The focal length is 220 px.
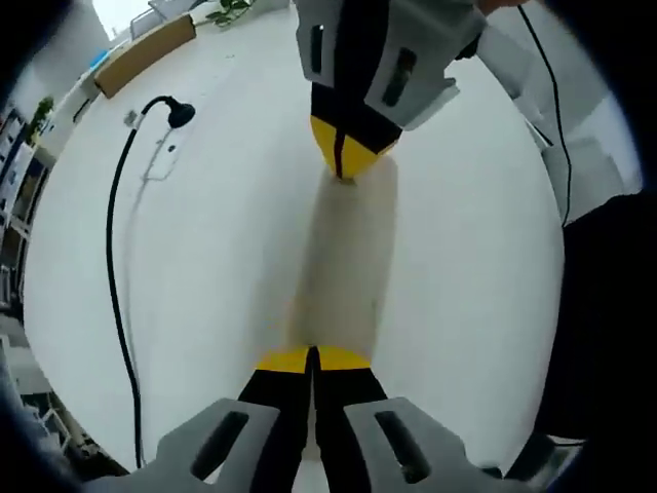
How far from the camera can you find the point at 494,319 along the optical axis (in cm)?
14.9

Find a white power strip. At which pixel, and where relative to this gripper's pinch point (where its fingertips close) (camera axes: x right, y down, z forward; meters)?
(158, 158), offset (-0.184, -0.153, 0.059)

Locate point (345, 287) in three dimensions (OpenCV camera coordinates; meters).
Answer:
(0.018, 0.029, 0.156)

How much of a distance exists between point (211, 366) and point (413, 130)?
0.29 meters

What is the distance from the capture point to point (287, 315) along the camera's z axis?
150mm

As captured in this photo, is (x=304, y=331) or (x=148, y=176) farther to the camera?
(x=148, y=176)

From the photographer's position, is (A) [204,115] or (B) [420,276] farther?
(A) [204,115]

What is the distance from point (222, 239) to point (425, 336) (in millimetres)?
180

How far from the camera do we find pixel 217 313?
0.15 m

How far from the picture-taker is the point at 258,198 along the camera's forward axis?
0.562ft

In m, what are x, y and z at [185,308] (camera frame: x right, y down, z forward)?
(-0.110, 0.050, 0.148)

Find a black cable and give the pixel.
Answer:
(112,277)

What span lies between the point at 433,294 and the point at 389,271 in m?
0.04

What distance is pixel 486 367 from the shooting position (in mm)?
137

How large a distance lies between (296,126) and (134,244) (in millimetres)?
203

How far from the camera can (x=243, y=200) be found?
6.71 inches

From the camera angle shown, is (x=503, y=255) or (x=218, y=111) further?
(x=218, y=111)

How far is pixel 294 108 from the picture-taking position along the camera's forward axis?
199mm

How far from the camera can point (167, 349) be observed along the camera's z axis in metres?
0.14
